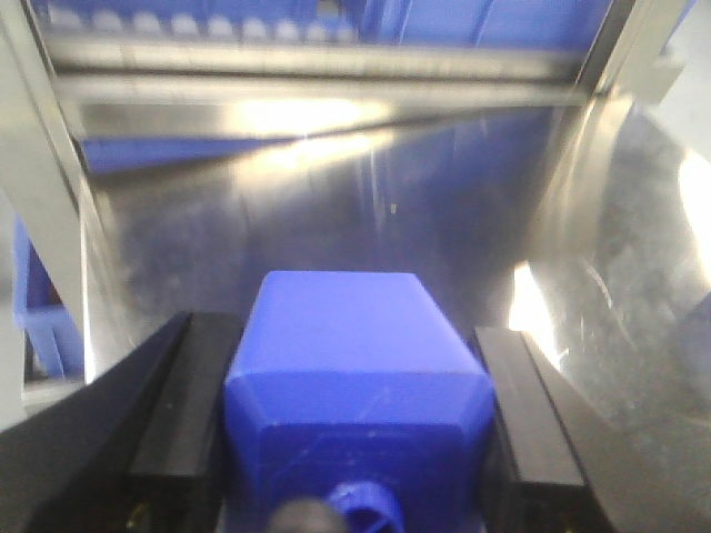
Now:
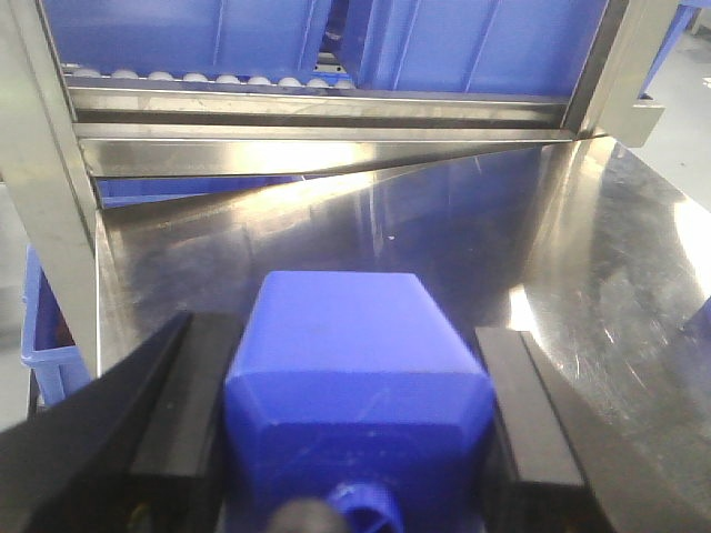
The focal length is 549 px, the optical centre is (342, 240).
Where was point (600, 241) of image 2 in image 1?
[611, 214]
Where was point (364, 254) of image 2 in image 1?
[366, 227]
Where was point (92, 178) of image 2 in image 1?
[76, 140]
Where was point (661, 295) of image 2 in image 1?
[672, 275]
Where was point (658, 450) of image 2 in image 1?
[661, 441]
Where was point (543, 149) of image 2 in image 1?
[554, 112]
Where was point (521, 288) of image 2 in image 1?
[527, 264]
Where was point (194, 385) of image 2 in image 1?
on the gripper
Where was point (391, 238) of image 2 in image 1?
[393, 207]
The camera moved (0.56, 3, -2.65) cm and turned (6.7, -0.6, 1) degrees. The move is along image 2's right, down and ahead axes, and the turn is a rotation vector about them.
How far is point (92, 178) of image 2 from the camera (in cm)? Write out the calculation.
Same point in image 1: (76, 140)
Lens distortion: small
Without the rotation = (76, 140) rotated by (-6.7, 0.6, -1) degrees = (86, 210)
Parallax in y = 210 - 178 = 32 px
Pixels from centre = 210 - 240 = -30 px
Depth = (focal length · move down - pixels from centre · move ahead) / parallax = (549 · 3 - (-30) · (-2.65)) / 32 = (1647 - 79.5) / 32 = 1567.5 / 32 = 49.0 cm
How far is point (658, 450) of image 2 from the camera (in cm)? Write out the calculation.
Same point in image 1: (661, 441)
Lens distortion: small
Without the rotation = (661, 441) rotated by (-6.7, 0.6, -1) degrees = (690, 513)
Parallax in y = 513 - 450 = 63 px
Pixels from centre = 513 - 240 = 273 px
Depth = (focal length · move down - pixels from centre · move ahead) / parallax = (549 · 3 - 273 · (-2.65)) / 63 = (1647 - (-723.45)) / 63 = 2370.45 / 63 = 37.6 cm
